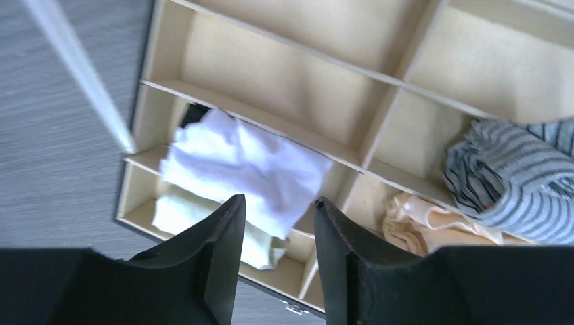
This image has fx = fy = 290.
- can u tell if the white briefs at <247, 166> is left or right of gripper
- left
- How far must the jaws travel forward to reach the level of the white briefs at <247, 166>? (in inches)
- 1.7 in
